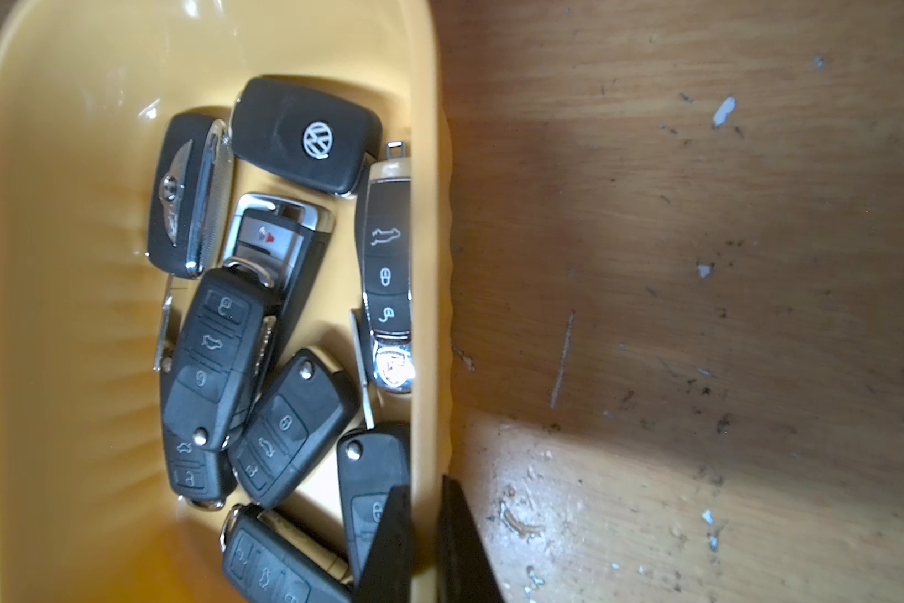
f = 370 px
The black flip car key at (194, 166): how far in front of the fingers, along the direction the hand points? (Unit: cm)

9.2cm.

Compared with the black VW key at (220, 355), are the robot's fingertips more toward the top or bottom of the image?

The robot's fingertips are closer to the bottom edge than the black VW key at (220, 355).

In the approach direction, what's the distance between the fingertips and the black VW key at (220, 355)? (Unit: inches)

Around 2.0in to go.

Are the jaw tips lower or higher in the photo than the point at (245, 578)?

In the photo, the jaw tips appear higher than the point at (245, 578).

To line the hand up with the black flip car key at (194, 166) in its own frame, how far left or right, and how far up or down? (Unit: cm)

Move 9.0cm to the left and 6.3cm up.

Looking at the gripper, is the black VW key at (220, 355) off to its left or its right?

Left, I think.

